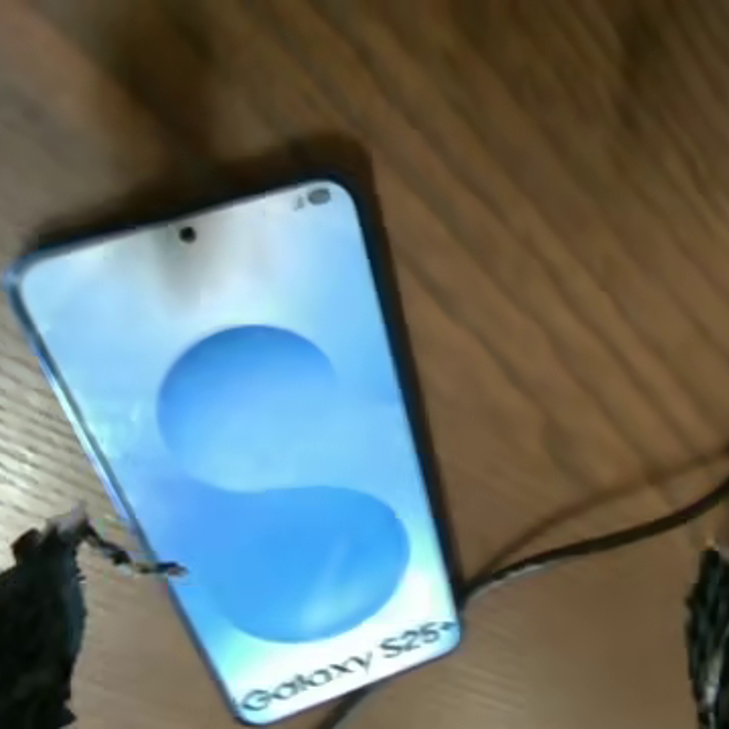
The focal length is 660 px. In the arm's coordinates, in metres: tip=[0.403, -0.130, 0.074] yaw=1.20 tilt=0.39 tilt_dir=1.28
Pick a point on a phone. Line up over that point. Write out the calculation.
Phone: at (254, 446)
Going straight down, the gripper lands at: (279, 385)
Error right in the image: about -0.007 m
Error up in the image: about -0.016 m
Image right, in the arm's axes = (cos(yaw), sin(yaw)) = (cos(1.20), sin(1.20)) = (0.362, 0.932)
Image up, in the arm's axes = (-sin(yaw), cos(yaw)) = (-0.932, 0.362)
Move = error right * image right + error up * image up = -0.007 * (0.362, 0.932) + (-0.016) * (-0.932, 0.362) = (0.012, -0.012) m
Goal = tip + move = (0.403, -0.130) + (0.012, -0.012) = (0.415, -0.142) m
Length of the move = sqrt(0.012^2 + (-0.012)^2) = 0.017 m
Already lined up (within 0.02 m)? 0.017 < 0.02, so yes
